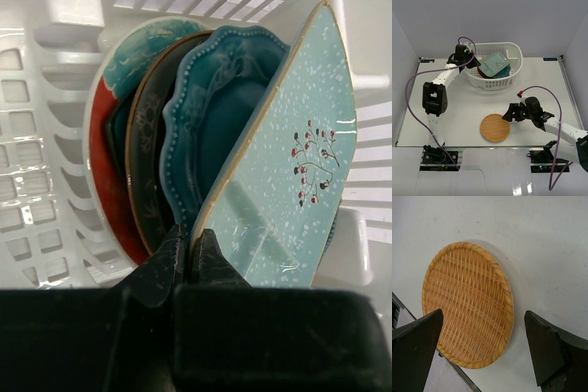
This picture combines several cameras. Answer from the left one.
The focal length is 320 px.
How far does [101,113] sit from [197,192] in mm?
74

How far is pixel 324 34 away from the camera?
22.1 centimetres

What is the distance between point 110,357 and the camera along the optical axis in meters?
0.034

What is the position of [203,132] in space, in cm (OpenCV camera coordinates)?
(0.5, -4.0, 20.6)

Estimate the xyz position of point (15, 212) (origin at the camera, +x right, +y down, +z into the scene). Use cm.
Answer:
(-12.7, 1.2, 22.9)

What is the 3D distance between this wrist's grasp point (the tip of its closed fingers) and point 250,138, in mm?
63

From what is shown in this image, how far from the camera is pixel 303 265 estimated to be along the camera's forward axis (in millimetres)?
227

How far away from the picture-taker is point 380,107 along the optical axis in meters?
0.319

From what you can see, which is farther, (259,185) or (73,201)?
(73,201)

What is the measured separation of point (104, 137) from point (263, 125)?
0.094 meters

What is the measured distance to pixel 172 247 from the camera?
11.3 cm

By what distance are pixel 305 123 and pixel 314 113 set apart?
1.6 centimetres

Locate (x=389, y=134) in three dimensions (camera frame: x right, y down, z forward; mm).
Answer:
(195, -62, 316)

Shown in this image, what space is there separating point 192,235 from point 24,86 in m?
0.183

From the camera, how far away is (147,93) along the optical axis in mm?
195

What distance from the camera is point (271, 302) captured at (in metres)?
0.033

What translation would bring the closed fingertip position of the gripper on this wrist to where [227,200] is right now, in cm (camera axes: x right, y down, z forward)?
(1.7, -1.6, 2.2)

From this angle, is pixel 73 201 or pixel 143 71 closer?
pixel 143 71

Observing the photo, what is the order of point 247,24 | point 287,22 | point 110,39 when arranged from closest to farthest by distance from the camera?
point 110,39
point 287,22
point 247,24

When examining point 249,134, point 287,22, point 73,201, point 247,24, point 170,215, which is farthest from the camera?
point 247,24

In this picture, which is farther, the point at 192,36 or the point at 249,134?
the point at 192,36

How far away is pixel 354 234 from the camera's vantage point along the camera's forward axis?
0.955 feet

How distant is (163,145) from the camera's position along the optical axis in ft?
0.644

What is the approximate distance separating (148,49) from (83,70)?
44 millimetres

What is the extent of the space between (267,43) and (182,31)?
0.207 feet

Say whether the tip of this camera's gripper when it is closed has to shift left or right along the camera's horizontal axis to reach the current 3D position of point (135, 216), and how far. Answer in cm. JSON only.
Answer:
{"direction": "left", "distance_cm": 3.6}

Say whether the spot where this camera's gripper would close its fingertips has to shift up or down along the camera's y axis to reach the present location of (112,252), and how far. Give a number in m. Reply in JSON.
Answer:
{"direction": "down", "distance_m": 0.028}
